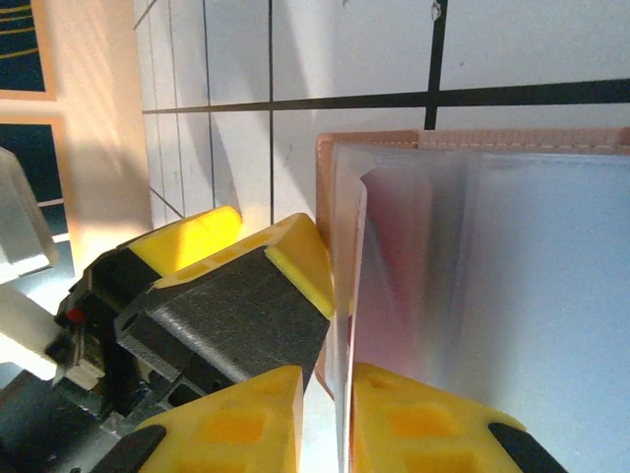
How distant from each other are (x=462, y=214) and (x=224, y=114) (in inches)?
7.41

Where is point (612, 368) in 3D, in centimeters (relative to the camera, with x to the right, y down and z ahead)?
(5.3, 2.2, 6.8)

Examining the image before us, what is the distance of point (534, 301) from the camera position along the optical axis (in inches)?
3.06

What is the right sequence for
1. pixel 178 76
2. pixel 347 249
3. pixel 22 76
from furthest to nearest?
pixel 22 76
pixel 178 76
pixel 347 249

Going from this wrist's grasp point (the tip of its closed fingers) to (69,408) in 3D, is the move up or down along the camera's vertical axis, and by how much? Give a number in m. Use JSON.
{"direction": "down", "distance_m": 0.025}

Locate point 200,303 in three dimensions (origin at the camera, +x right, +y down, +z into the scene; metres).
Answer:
(-0.032, 0.017, 0.108)

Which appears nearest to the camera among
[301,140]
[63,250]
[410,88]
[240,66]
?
[410,88]

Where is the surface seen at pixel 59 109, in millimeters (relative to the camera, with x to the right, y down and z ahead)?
(-356, -182, 537)

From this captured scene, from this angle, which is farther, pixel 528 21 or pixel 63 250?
pixel 63 250

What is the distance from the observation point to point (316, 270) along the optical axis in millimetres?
132

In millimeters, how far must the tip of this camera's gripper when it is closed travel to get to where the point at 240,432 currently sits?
27

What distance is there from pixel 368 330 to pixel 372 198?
0.04m

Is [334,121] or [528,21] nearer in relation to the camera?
[528,21]

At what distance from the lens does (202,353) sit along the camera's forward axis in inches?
4.33

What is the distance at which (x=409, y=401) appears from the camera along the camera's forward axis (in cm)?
7.1

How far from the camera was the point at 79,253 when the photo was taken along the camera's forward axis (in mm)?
596

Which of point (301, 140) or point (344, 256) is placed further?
point (301, 140)

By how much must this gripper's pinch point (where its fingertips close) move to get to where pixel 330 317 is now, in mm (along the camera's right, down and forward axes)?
(3, -9, 37)

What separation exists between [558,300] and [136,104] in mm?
638

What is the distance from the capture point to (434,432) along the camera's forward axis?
0.225ft

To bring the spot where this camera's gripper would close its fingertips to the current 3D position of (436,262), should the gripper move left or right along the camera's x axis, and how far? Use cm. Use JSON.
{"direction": "right", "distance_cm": 2.9}

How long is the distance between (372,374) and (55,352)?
0.12 m

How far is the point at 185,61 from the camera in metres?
0.30

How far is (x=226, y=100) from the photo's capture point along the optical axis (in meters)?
0.23

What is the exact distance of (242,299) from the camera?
114 mm

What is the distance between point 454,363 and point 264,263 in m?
0.06

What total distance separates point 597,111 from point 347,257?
7.8 centimetres
